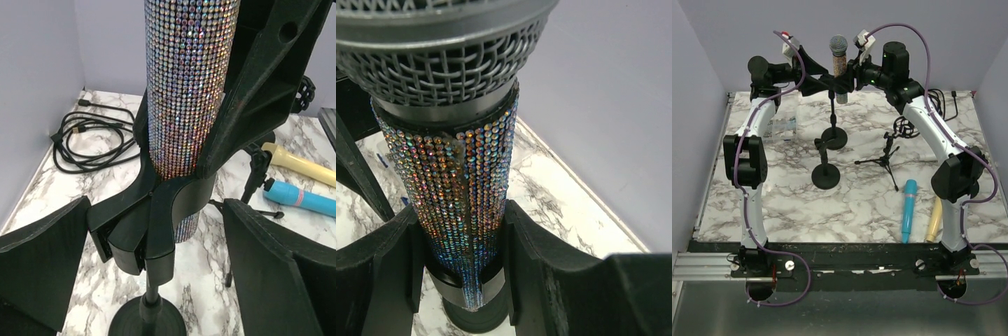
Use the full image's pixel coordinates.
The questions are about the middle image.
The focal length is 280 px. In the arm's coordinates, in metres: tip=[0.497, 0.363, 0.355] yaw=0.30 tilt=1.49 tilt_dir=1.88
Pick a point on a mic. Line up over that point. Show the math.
Mic: at (457, 182)
Spot straight below the gripper: (480, 307)
Error right in the image ≈ 0.003 m
Error up in the image ≈ -0.028 m (measured parallel to the ground, though from here the point appears above the landing spot)
Image right, in the arm's axes = (cos(yaw), sin(yaw)) = (cos(0.30), sin(0.30)) = (0.955, 0.296)
Image up, in the arm's axes = (-sin(yaw), cos(yaw)) = (-0.296, 0.955)
Move = error right * image right + error up * image up = 0.003 * (0.955, 0.296) + (-0.028) * (-0.296, 0.955) = (0.011, -0.026) m
New position = tip + move = (0.497, 0.363) + (0.011, -0.026) = (0.508, 0.337) m
Length of the move = sqrt(0.011^2 + (-0.026)^2) = 0.028 m
Lined up before the move (within 0.02 m)? 0.028 >= 0.02, so no
